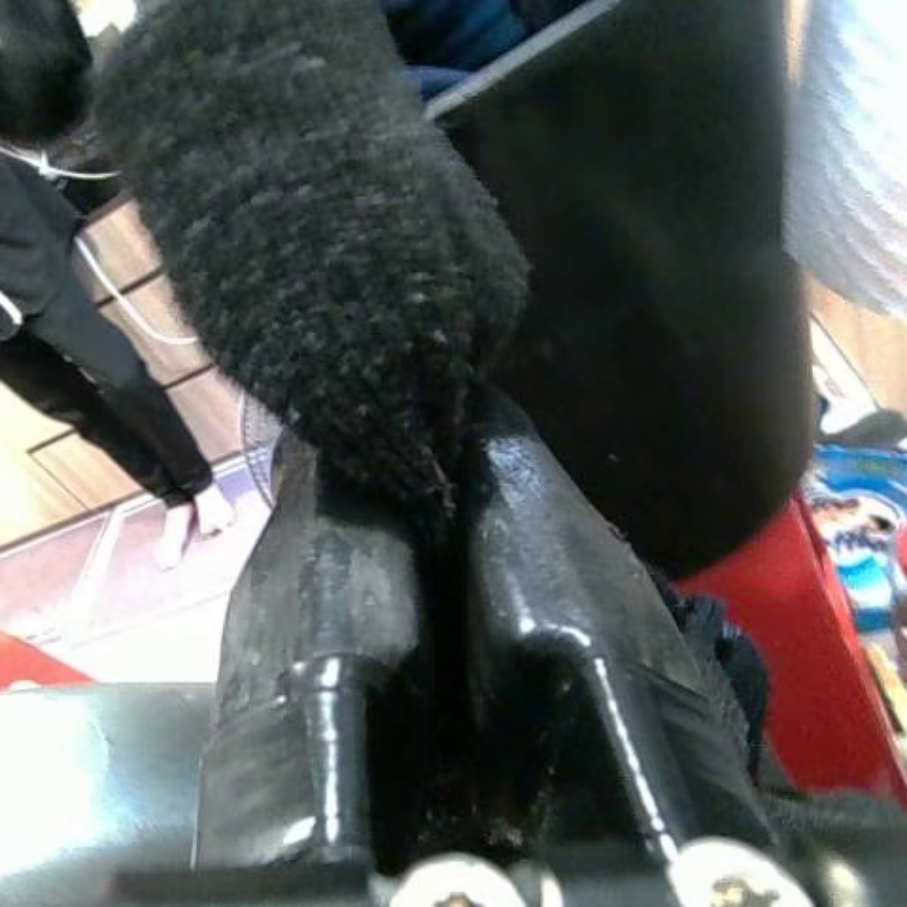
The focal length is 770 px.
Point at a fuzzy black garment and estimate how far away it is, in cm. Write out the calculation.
Pixel: (348, 269)
Endpoints: (192, 324), (461, 163)
Apparent size = √((461 - 192)² + (324 - 163)²) = 313 px
Real size ≈ 2.6 cm
Distance from the camera = focal length × real size / apparent size = 770 × 2.6 / 313 = 6.4 cm
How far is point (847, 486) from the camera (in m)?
0.92
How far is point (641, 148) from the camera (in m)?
0.23
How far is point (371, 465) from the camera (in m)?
0.06
